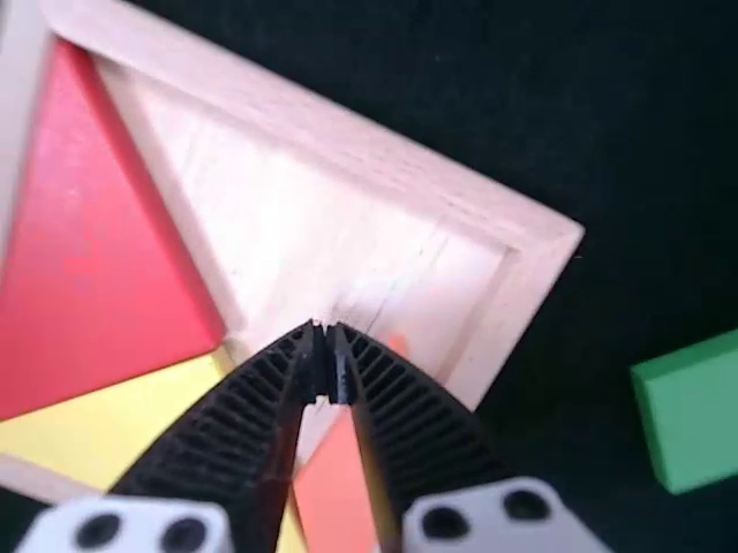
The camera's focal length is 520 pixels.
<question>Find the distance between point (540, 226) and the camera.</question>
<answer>roughly 4.5 inches</answer>
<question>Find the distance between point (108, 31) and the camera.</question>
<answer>roughly 4.1 inches</answer>
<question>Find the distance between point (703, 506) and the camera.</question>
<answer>roughly 5.7 inches</answer>
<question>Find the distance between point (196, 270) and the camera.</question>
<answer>roughly 4.8 inches</answer>
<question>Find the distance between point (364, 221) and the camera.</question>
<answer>roughly 4.7 inches</answer>
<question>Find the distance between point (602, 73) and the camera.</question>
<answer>roughly 4.4 inches</answer>
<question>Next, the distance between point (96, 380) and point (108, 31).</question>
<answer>roughly 3.1 inches</answer>
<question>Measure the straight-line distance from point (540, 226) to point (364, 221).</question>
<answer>roughly 1.5 inches</answer>
